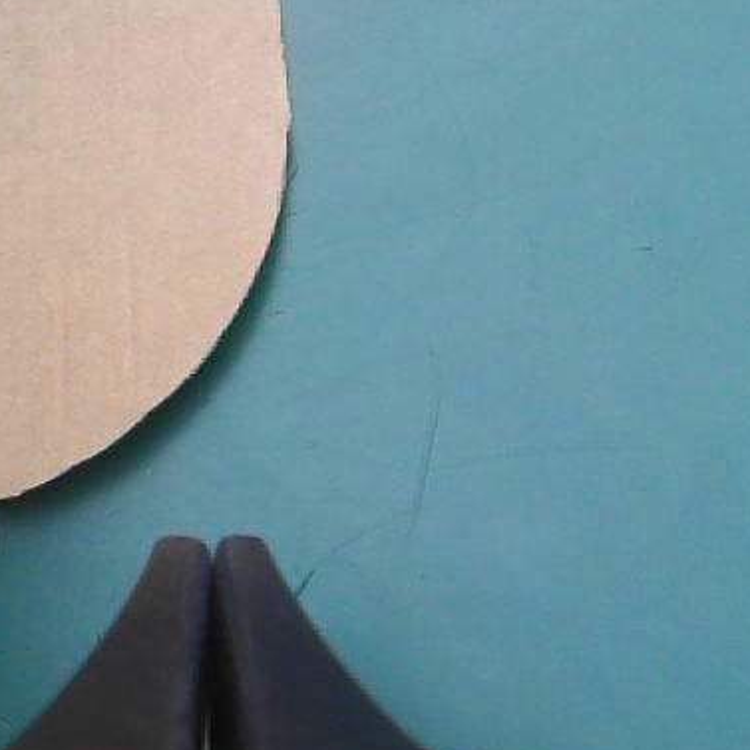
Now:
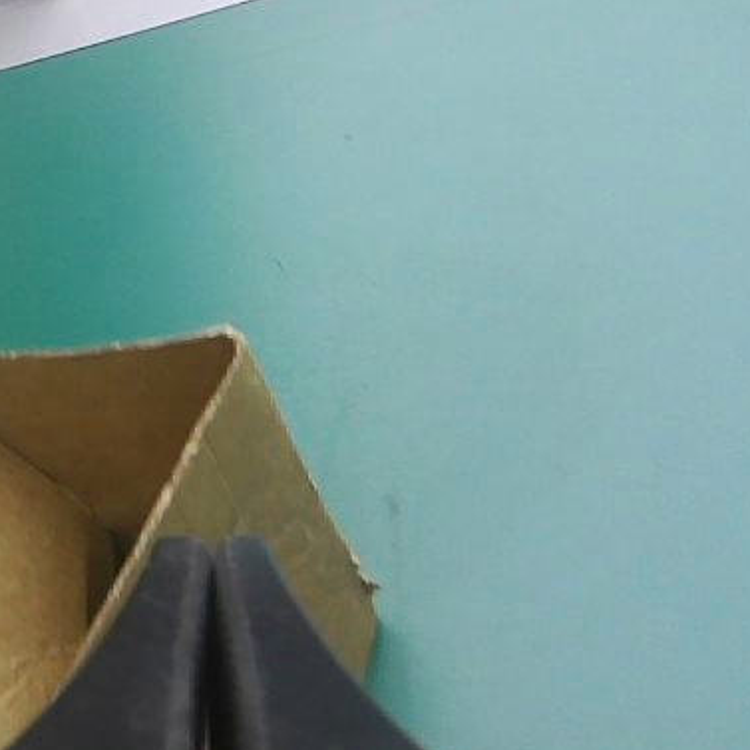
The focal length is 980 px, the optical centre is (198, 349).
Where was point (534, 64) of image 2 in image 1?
out of view
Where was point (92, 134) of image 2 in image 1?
out of view
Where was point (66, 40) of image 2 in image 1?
out of view
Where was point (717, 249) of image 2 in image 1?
out of view
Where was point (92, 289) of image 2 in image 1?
out of view
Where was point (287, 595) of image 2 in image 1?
on the gripper
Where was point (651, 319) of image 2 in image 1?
out of view
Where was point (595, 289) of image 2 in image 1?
out of view
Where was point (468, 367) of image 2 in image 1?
out of view
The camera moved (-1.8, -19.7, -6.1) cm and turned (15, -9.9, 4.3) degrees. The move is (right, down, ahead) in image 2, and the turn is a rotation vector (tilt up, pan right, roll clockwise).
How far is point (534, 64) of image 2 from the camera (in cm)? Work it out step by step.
Match in image 1: out of view, so can't triangulate
Depth by eye ≈ 50.3 cm
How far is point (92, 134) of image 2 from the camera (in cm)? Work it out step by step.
Match in image 1: out of view, so can't triangulate
Depth by eye ≈ 58.1 cm
